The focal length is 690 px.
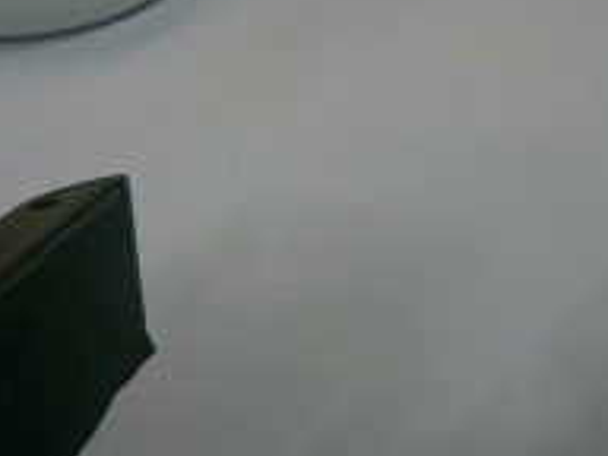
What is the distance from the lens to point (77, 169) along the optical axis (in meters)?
0.175

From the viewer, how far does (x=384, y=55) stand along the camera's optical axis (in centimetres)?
19.5

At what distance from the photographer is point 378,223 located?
0.538ft

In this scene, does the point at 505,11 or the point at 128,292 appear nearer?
the point at 128,292

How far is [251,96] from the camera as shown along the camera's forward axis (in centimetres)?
18.7

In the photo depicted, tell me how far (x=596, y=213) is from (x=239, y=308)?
0.293ft

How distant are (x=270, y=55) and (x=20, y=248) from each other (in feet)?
0.432

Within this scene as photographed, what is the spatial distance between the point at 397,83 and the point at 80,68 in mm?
86

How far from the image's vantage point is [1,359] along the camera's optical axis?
7.1 cm

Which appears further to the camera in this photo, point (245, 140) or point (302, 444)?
point (245, 140)

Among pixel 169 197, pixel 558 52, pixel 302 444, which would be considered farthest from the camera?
pixel 558 52

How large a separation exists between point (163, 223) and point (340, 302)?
0.150 ft

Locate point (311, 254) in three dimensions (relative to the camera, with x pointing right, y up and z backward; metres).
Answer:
(0.002, -0.006, -0.160)

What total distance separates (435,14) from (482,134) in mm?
49

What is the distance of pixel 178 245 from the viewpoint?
16.3 centimetres

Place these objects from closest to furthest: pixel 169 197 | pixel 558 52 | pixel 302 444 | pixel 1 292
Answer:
pixel 1 292 → pixel 302 444 → pixel 169 197 → pixel 558 52

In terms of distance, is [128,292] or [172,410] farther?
[172,410]

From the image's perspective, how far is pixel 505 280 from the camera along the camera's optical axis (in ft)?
0.506

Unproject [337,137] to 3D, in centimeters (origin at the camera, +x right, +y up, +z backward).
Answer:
(0.9, 2.4, -17.8)

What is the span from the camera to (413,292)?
154mm

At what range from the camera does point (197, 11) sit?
0.206 metres

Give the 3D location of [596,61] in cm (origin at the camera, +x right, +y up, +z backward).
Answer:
(8.7, 5.0, -19.3)

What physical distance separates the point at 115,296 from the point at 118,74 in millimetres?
120
